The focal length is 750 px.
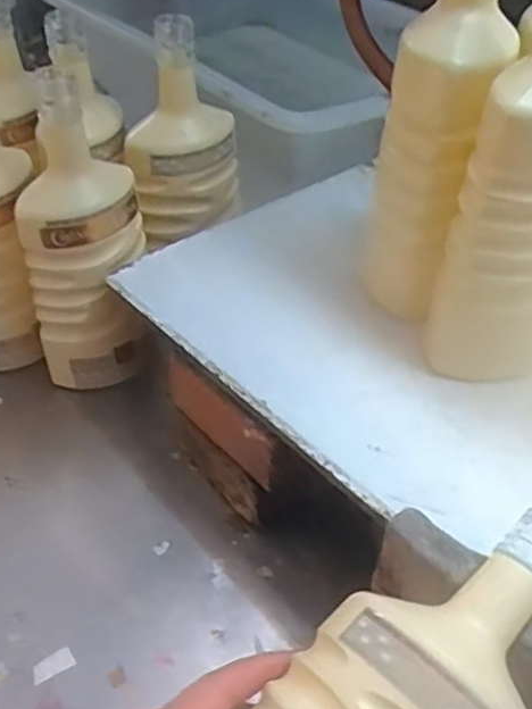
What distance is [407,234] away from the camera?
1.660 ft

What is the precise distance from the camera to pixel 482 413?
463 mm

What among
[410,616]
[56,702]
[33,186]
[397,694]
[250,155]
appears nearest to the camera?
[397,694]

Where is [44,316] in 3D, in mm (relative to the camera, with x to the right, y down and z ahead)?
(-174, -30, 581)

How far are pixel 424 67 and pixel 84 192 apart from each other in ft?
0.784

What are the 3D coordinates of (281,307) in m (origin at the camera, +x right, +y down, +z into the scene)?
(0.011, -0.034, 0.547)

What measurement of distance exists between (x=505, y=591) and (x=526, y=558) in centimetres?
1.8

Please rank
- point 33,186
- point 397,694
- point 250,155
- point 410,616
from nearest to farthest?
1. point 397,694
2. point 410,616
3. point 33,186
4. point 250,155

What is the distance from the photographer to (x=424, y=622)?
12.63 inches

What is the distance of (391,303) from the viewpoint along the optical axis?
0.533 meters

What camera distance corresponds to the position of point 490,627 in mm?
322

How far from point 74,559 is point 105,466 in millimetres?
90

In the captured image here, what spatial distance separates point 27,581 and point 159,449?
0.152 meters

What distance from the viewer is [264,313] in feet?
1.786

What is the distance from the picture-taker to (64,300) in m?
0.570

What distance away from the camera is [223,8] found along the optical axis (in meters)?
0.928

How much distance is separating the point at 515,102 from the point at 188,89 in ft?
0.916

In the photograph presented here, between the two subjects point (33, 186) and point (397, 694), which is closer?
point (397, 694)

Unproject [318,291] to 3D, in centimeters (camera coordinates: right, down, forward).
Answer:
(3.9, -4.6, 55.9)

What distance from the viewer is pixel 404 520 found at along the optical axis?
1.206 feet

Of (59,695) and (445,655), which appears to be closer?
(445,655)

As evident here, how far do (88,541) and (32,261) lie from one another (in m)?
0.209

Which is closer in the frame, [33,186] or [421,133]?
[421,133]
